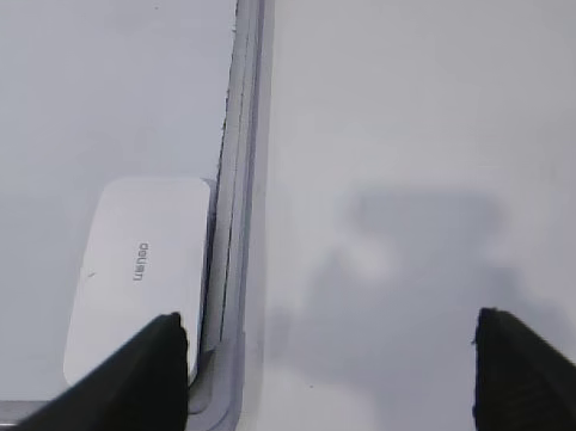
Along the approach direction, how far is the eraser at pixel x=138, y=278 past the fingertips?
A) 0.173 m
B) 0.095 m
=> A) 0.173 m
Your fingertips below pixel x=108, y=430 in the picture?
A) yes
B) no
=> B) no
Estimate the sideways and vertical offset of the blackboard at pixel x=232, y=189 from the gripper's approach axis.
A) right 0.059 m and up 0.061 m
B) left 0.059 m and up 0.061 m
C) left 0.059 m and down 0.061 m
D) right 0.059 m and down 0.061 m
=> C) left 0.059 m and down 0.061 m
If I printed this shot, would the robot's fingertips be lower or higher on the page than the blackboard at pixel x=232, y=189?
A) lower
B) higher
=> A) lower
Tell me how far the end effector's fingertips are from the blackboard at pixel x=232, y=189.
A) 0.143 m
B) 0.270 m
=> B) 0.270 m
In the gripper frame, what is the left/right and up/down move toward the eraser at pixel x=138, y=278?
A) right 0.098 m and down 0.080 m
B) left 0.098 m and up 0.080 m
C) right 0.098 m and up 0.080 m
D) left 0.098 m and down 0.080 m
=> D) left 0.098 m and down 0.080 m
